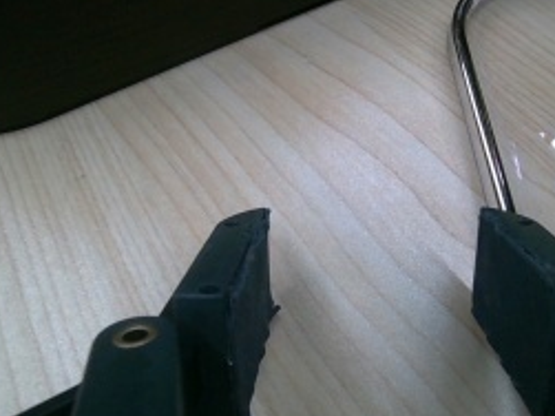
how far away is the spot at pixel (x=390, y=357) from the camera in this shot 0.100 metres
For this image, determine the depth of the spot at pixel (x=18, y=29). 0.122 metres
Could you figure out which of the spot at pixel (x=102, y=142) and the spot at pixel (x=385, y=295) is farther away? The spot at pixel (x=102, y=142)
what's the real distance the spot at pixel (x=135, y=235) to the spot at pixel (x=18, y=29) 0.056 metres
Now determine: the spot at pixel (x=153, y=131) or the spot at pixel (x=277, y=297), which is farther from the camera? The spot at pixel (x=153, y=131)
